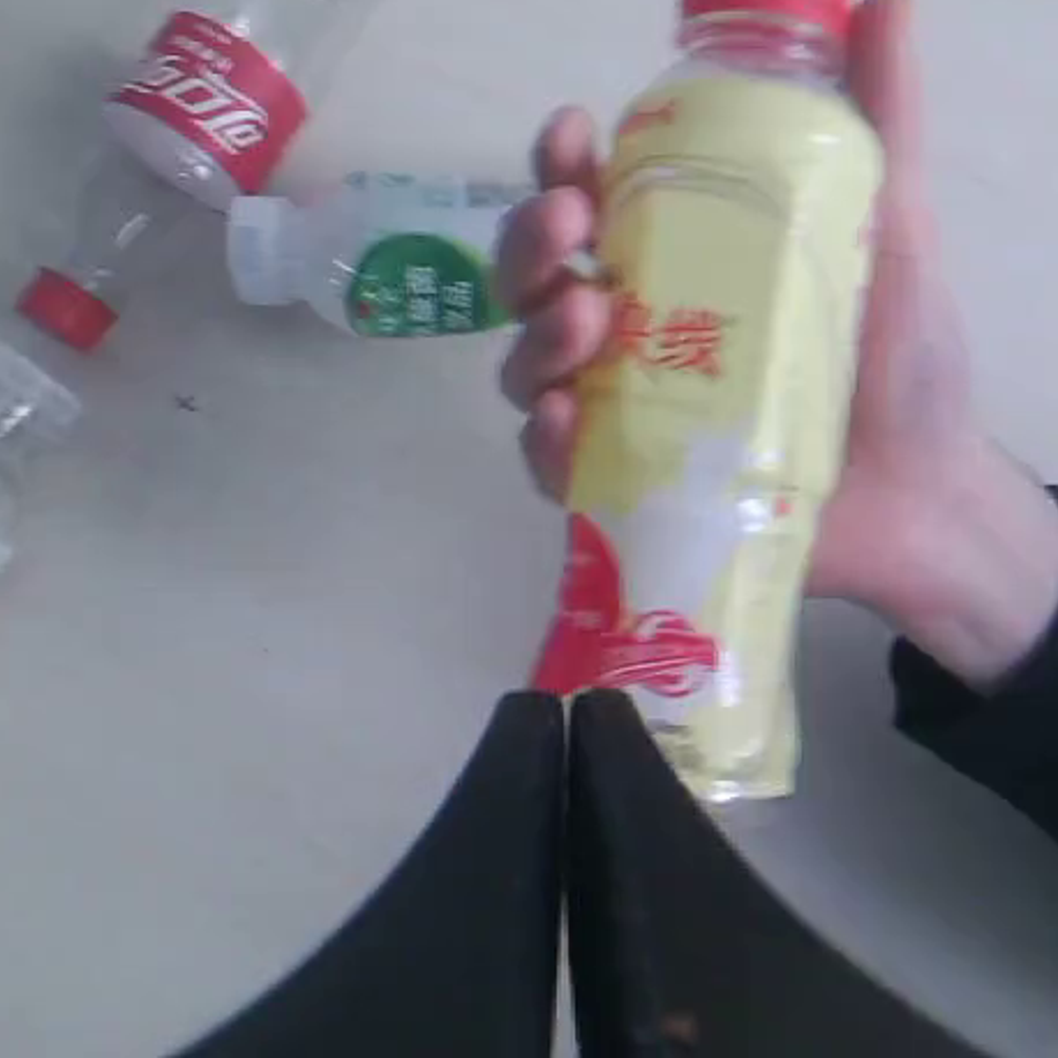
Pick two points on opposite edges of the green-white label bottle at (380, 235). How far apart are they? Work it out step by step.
Real size ≈ 5.8 cm
Edge pixels: (380, 174), (380, 336)
Size in pixels = 336 − 174 = 162 px
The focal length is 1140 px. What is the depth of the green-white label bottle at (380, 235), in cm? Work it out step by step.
Depth = focal length × real size ÷ size in pixels = 1140 × 5.8 ÷ 162 = 40.8 cm
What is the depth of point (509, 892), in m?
0.08
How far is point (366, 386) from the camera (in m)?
0.46
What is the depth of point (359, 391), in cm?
46.3
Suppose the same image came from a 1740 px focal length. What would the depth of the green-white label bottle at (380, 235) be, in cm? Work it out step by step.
Depth = focal length × real size ÷ size in pixels = 1740 × 5.8 ÷ 162 = 62.3 cm
